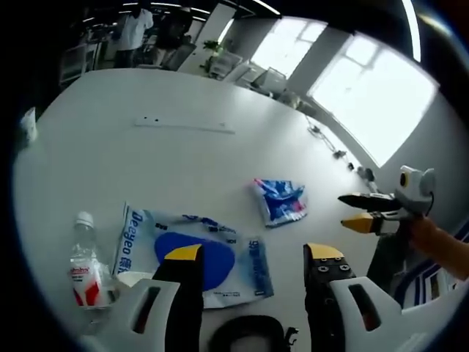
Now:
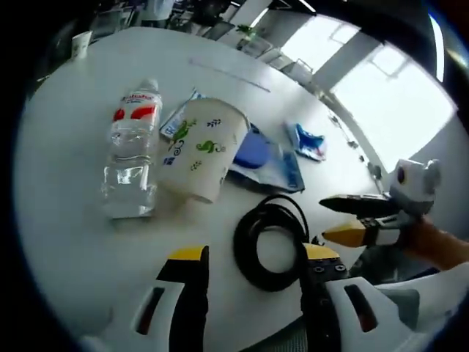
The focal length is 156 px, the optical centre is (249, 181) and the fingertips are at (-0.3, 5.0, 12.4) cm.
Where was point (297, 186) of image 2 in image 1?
[266, 293]
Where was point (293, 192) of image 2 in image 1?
[262, 298]
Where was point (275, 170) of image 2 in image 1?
[241, 278]
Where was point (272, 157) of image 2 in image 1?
[237, 258]
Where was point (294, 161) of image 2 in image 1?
[262, 258]
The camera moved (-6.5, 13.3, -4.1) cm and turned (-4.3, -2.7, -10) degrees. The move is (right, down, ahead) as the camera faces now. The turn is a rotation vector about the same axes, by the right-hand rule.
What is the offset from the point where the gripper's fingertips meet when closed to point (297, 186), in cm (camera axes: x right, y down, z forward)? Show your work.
In image 1: (266, 293)
Lens distortion: too large to triangulate
Estimated depth ≈ 22.0 cm
Right of the camera ≈ 7.1 cm
Down from the camera ≈ 0.8 cm
Offset = (right, down, depth) - fingertips = (7.1, 0.8, 22.0) - (-0.3, 5.0, 12.4) = (7.4, -4.2, 9.6) cm
Between the fingers? no
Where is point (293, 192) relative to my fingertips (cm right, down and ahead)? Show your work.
In image 1: (262, 298)
Lens distortion: too large to triangulate
Estimated depth ≈ 22.2 cm
Right of the camera ≈ 6.4 cm
Down from the camera ≈ 1.7 cm
Offset = (right, down, depth) - fingertips = (6.4, 1.7, 22.2) - (-0.3, 5.0, 12.4) = (6.7, -3.3, 9.8) cm
Between the fingers? no
